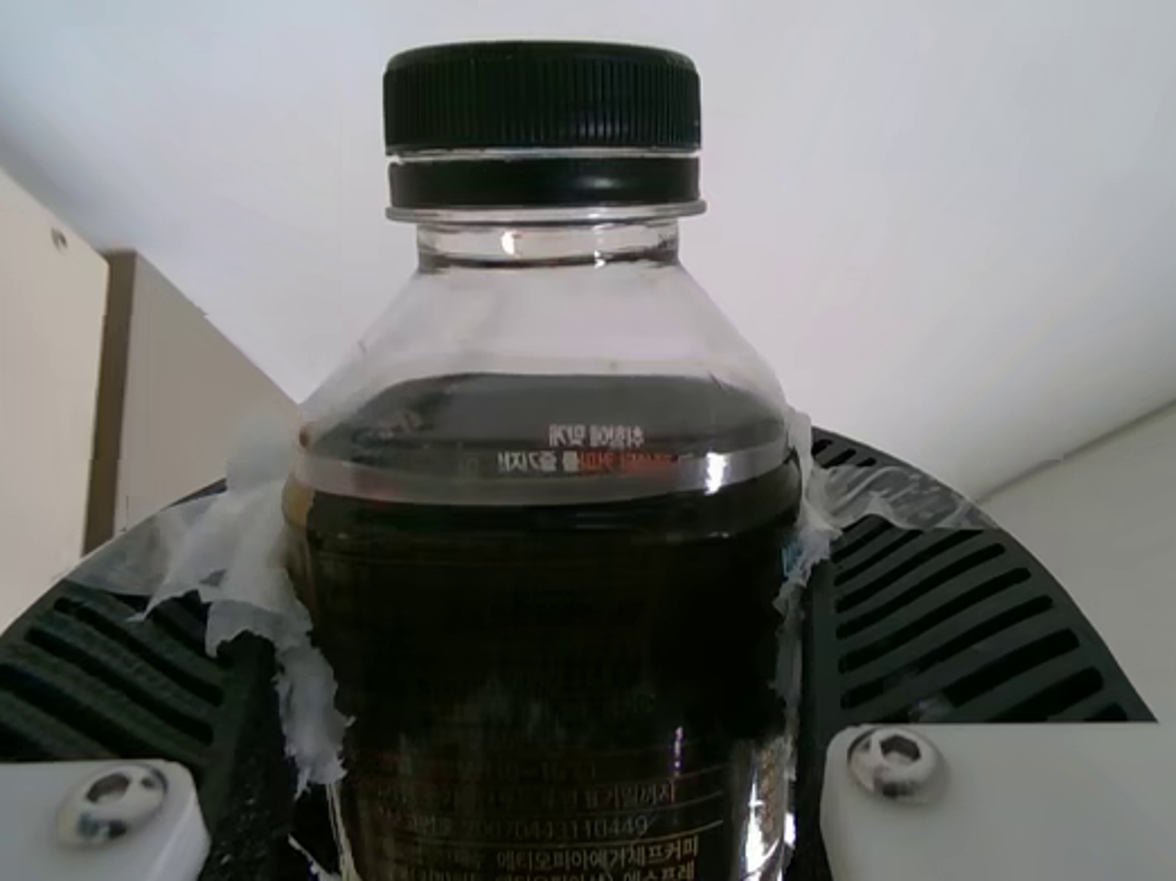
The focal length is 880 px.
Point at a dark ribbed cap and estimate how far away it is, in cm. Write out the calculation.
Pixel: (508, 107)
Opposite edges: (540, 43), (543, 203)
Span in the image = √((543 − 540)² + (203 − 43)²) = 160 px
Real span ≈ 1.6 cm
Distance from the camera = focal length × real span ÷ span in the image = 880 × 1.6 ÷ 160 = 8.8 cm
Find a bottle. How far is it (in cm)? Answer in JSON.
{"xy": [499, 695], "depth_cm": 8.7}
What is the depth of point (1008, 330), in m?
1.042
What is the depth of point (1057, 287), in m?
0.974
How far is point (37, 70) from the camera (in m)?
0.635
